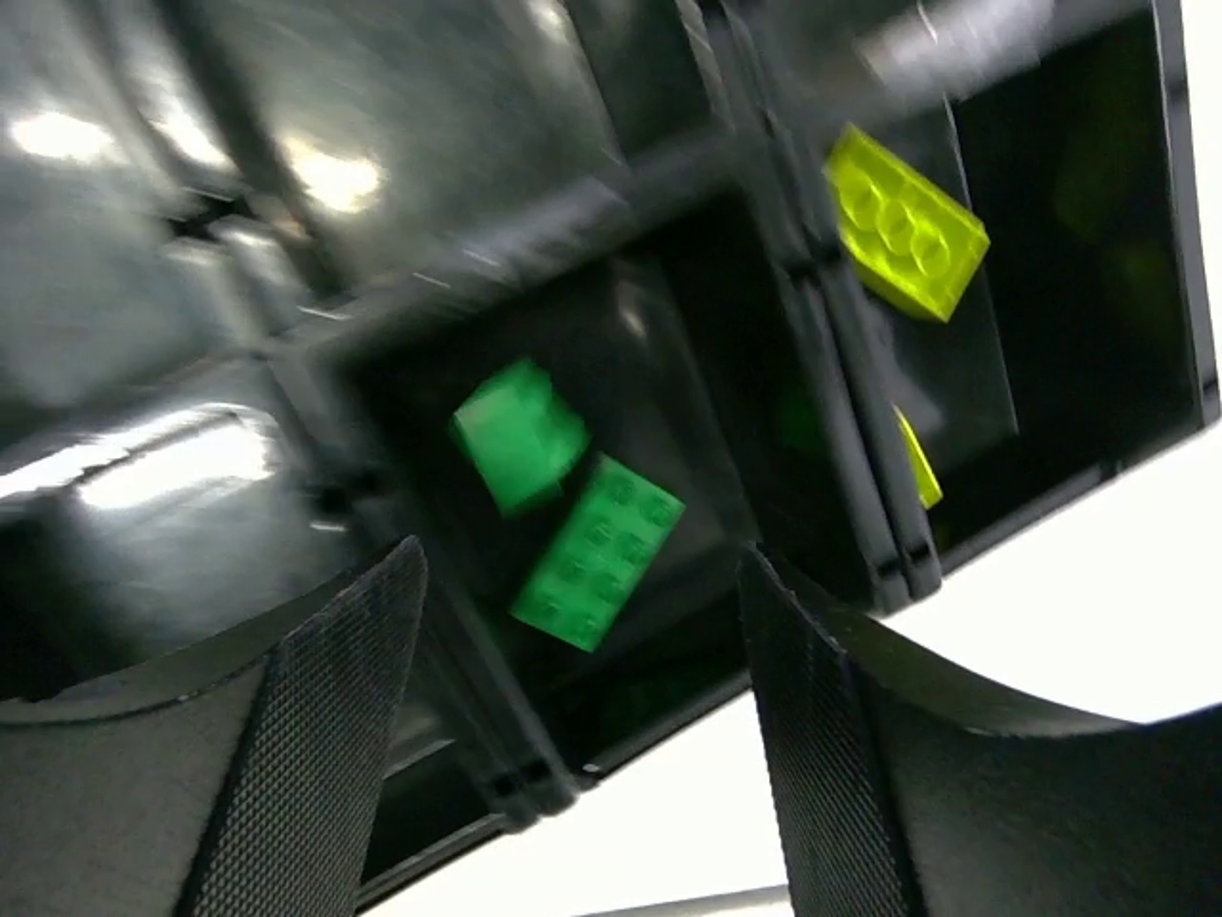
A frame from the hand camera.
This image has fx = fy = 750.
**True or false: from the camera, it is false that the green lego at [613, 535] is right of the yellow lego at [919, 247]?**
true

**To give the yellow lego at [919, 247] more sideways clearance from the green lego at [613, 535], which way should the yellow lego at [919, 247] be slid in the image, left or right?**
right

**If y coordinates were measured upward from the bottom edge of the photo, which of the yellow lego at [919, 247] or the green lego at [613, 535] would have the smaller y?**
the green lego

